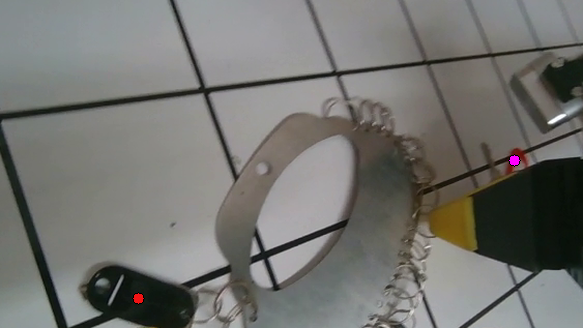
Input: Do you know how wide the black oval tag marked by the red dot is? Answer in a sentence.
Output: It measures about 2.2 cm.
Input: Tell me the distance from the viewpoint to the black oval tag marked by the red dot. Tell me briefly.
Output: About 18.7 cm.
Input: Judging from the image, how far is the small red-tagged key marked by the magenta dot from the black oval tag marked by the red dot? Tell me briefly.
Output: About 32.8 cm, straight-line.
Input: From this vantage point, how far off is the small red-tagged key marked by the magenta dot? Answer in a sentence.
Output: The camera is 36.8 cm from the small red-tagged key marked by the magenta dot.
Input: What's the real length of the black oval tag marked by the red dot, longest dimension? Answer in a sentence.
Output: I'd put the black oval tag marked by the red dot at 5.0 cm.
